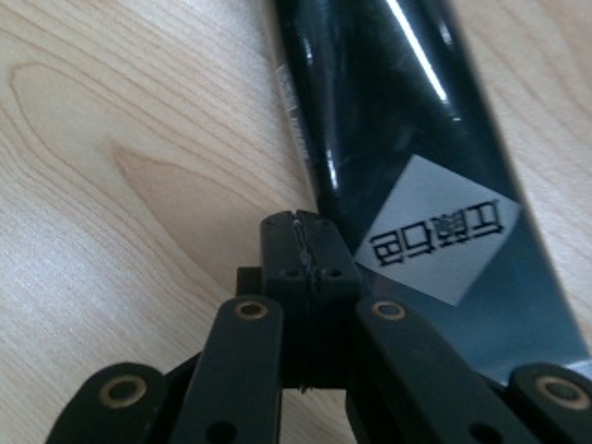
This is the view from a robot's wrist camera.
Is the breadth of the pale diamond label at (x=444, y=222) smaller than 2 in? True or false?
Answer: true
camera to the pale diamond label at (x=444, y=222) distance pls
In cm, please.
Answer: Roughly 9.3 cm.
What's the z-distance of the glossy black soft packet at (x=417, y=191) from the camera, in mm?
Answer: Somewhere near 92 mm.
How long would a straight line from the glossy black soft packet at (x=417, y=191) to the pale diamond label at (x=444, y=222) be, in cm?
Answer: That's roughly 1.0 cm.
